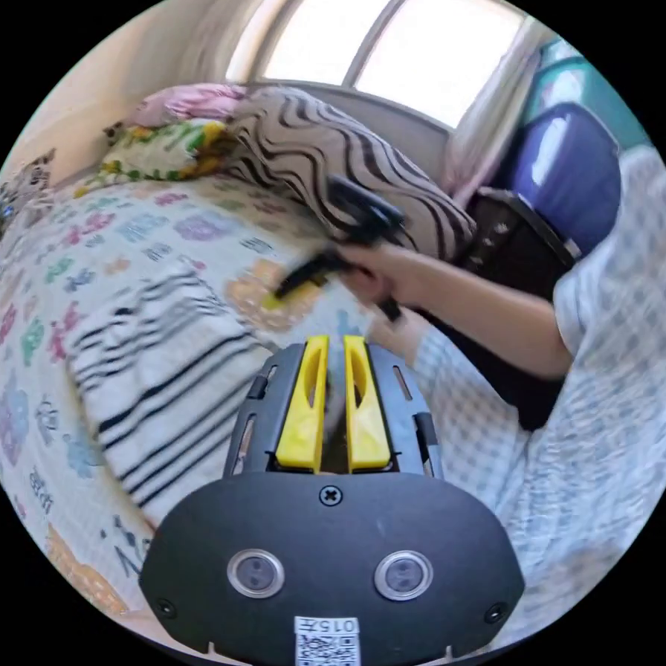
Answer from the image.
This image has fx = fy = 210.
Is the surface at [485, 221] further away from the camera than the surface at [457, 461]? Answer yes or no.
yes

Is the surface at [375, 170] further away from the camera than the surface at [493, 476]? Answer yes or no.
yes

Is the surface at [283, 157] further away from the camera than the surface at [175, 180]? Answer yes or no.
no

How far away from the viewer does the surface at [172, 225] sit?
The surface at [172, 225] lies at roughly 50 cm from the camera.

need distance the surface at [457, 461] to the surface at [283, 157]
The 3D distance between the surface at [457, 461] and the surface at [283, 157] comes to 93 cm.

